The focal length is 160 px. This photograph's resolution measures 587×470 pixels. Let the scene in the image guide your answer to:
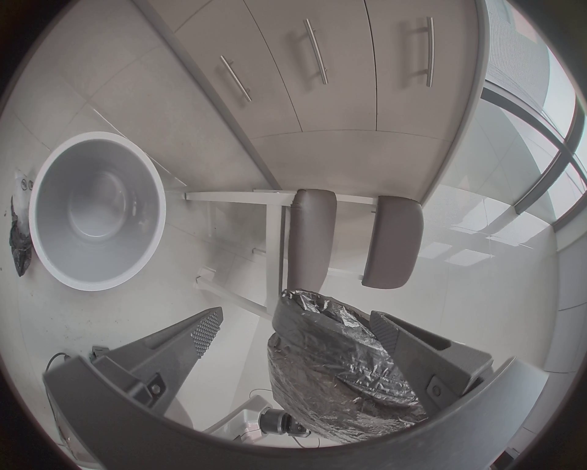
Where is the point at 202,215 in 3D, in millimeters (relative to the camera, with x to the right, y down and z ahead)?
(-348, -76, 558)

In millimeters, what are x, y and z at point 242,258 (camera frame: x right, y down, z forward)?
(-269, 121, 814)

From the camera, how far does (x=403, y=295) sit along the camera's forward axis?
32.97 inches

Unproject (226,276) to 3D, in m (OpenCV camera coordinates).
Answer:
(-0.327, 0.203, 0.725)

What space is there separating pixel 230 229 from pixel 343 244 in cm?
73.8

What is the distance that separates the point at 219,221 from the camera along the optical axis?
0.64 meters

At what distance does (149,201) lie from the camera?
22.6cm

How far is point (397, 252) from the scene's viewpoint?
54.8cm

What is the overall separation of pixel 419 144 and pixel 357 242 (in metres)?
0.78

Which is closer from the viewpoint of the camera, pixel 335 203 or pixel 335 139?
pixel 335 139

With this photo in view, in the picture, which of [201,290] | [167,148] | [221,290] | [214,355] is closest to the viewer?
[167,148]

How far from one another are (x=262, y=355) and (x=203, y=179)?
115.1cm

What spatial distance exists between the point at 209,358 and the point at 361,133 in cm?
117.9

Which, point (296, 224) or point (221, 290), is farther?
point (221, 290)

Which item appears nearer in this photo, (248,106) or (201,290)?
(248,106)

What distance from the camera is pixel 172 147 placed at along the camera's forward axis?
1.272 feet

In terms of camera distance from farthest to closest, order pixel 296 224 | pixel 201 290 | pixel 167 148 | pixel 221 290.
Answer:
1. pixel 201 290
2. pixel 221 290
3. pixel 167 148
4. pixel 296 224

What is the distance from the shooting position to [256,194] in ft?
1.13

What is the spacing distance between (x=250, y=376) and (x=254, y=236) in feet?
3.41

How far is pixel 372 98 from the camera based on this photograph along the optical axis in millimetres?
276

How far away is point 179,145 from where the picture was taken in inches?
16.03

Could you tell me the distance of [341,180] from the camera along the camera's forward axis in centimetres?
61.5

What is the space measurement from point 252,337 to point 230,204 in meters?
0.93
